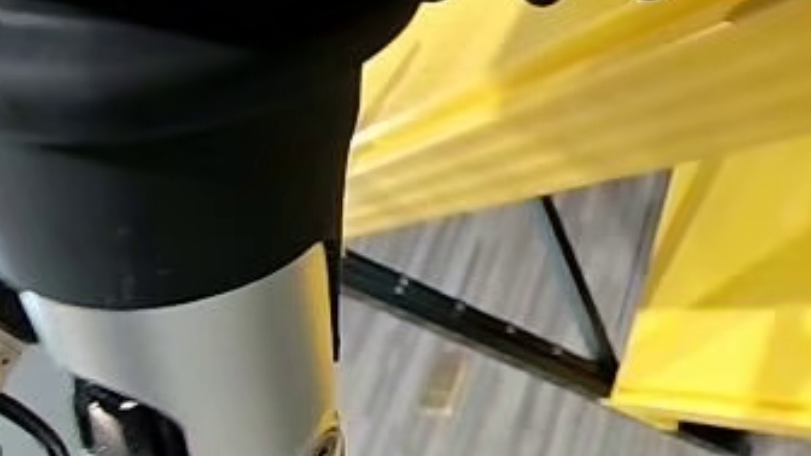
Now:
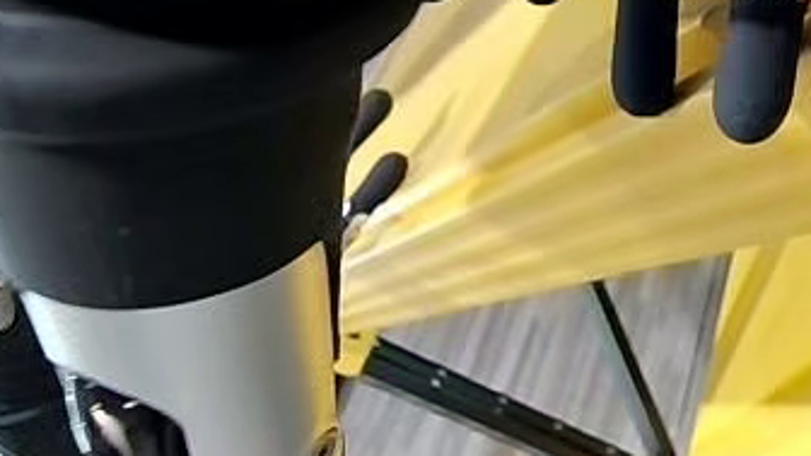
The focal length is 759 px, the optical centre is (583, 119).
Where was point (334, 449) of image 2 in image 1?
on the gripper
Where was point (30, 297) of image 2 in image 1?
on the gripper
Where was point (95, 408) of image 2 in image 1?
on the gripper
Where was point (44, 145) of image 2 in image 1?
on the gripper
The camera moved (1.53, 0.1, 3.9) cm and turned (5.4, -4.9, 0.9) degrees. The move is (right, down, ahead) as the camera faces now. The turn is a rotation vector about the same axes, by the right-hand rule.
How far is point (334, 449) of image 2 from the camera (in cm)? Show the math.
In image 1: it moves with the camera, so can't triangulate
Estimated depth ~ 9.1 cm
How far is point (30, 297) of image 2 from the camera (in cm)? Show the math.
In image 1: it moves with the camera, so can't triangulate
Estimated depth ~ 6.6 cm
